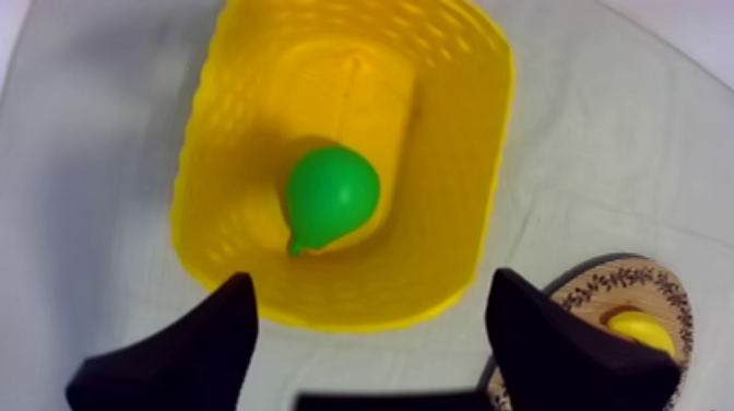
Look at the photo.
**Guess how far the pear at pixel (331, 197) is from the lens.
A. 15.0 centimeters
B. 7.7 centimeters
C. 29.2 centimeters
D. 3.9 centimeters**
C. 29.2 centimeters

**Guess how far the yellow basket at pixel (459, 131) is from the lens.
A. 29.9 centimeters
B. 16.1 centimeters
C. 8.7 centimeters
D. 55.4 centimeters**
A. 29.9 centimeters

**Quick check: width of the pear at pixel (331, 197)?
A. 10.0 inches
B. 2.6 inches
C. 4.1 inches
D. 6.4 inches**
B. 2.6 inches

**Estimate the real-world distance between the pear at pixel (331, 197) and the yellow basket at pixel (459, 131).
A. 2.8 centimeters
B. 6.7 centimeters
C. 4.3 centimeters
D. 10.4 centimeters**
D. 10.4 centimeters

